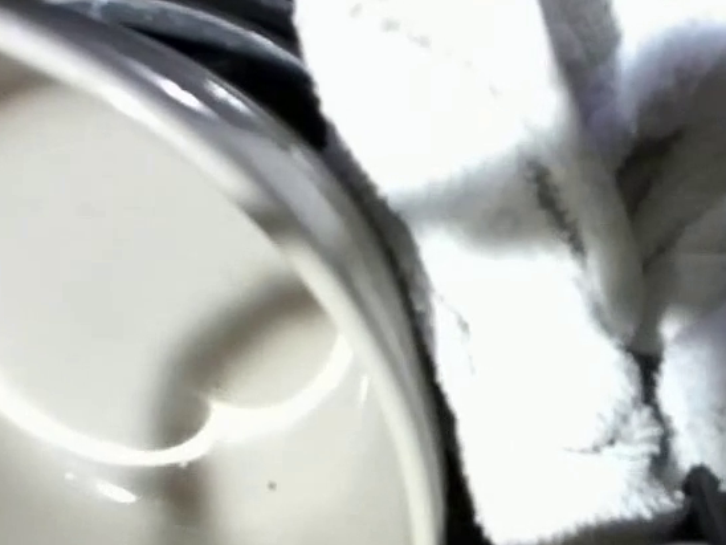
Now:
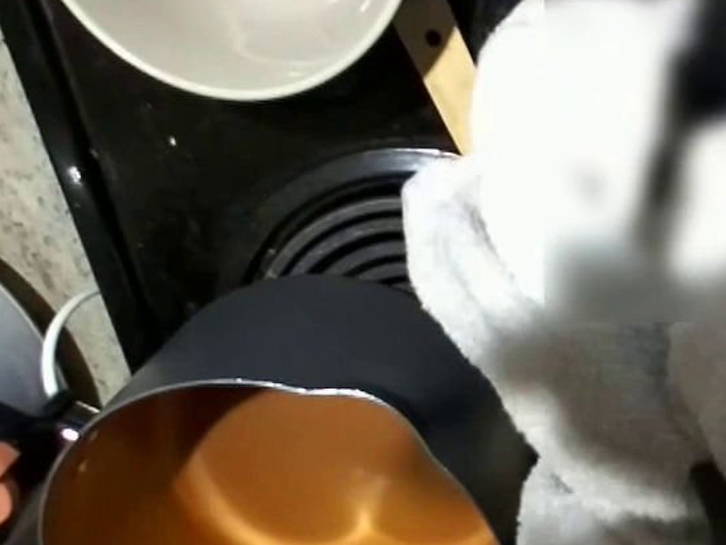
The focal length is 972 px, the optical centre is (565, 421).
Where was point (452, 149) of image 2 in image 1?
out of view
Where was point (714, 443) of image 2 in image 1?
moved
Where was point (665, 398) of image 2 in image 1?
moved
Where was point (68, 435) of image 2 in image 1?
out of view
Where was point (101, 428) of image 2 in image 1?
out of view
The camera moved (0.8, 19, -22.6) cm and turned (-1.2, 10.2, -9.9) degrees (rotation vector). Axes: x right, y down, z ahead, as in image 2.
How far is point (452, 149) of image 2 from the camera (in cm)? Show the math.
Match in image 1: out of view, so can't triangulate
Estimated depth ≈ 49.2 cm
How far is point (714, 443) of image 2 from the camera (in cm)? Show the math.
Match in image 1: it moved, so can't triangulate
Estimated depth ≈ 15.5 cm
